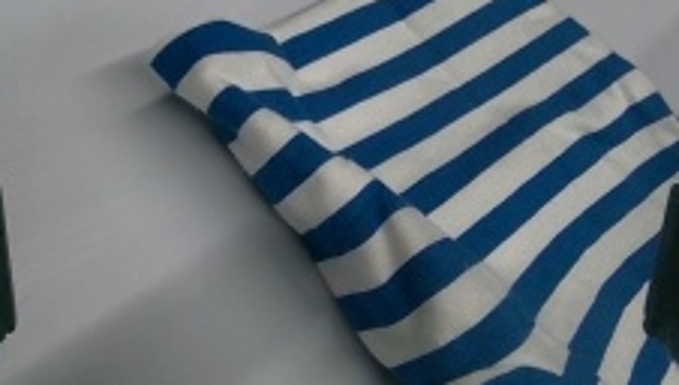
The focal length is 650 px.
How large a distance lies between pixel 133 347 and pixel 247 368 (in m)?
0.03

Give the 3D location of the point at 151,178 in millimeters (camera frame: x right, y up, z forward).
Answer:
(-47, 3, 158)

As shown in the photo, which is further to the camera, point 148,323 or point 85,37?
point 85,37

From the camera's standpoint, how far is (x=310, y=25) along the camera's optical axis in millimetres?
197

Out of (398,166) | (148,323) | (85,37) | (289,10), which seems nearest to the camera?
(148,323)

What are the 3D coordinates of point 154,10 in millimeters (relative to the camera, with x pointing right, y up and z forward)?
(-54, 53, 182)

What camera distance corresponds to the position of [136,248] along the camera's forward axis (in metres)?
0.15

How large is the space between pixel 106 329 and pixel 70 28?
81 mm

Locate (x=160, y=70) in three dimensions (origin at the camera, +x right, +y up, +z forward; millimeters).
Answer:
(-44, 30, 156)

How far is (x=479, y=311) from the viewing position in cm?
14.6

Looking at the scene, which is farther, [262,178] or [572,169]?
[572,169]

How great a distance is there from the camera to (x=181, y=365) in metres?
0.14

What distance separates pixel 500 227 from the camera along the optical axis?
0.19 meters

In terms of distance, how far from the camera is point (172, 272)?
0.494 feet

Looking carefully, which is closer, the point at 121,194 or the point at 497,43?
the point at 121,194

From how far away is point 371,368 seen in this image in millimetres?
165

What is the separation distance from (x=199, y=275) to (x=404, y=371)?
0.05 metres

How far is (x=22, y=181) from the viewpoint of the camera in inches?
5.58

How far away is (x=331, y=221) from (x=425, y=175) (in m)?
0.05

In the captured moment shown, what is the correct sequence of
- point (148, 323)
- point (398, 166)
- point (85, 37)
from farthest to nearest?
point (398, 166), point (85, 37), point (148, 323)

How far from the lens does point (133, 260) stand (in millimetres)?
147

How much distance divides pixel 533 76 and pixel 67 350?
0.554ft

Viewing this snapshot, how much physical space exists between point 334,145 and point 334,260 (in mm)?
40
